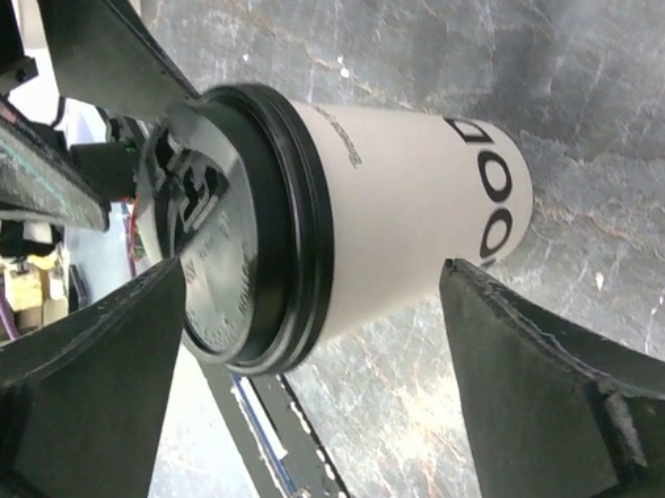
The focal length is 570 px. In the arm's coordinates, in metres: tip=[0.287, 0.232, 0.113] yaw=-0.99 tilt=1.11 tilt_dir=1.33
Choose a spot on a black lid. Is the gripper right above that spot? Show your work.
Black lid: at (233, 197)
Going straight down, the gripper lands at: (311, 270)
Offset right in the picture ≈ -0.011 m
Offset up in the picture ≈ 0.020 m
Picture right, in the arm's axes = (cos(yaw), sin(yaw)) = (cos(-0.99), sin(-0.99)) = (0.549, -0.836)
Picture up, in the arm's axes = (-sin(yaw), cos(yaw)) = (0.836, 0.549)
Move = offset right * picture right + offset up * picture up = -0.011 * (0.549, -0.836) + 0.020 * (0.836, 0.549) = (0.011, 0.020) m
Target = tip + move = (0.287, 0.232) + (0.011, 0.020) = (0.298, 0.252) m
Length of the move = sqrt(0.011^2 + 0.020^2) = 0.023 m
Lined up (within 0.02 m)? 0.023 >= 0.02, so no
